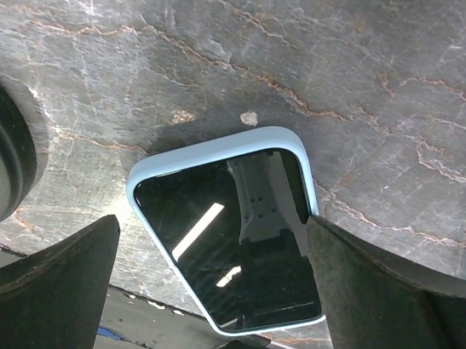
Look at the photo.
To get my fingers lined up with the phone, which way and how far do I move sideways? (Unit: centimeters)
right 0.5 cm

